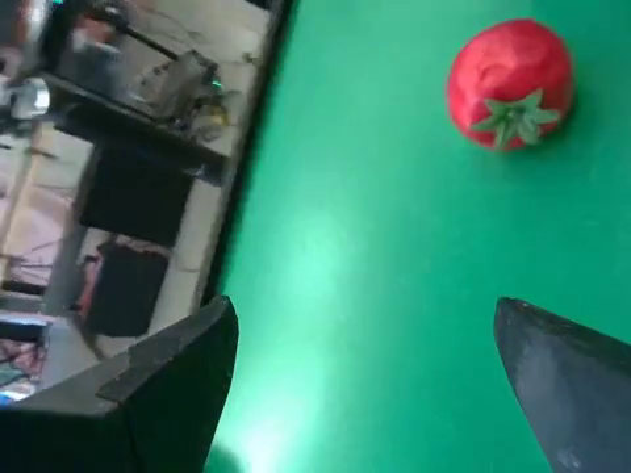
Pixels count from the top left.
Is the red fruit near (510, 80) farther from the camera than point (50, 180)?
no
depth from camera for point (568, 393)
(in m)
0.076 meters
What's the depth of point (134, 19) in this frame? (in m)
3.358 meters
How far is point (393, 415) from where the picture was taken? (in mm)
280 millimeters
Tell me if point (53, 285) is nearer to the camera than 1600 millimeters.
no
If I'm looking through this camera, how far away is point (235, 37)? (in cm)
303.1 centimeters
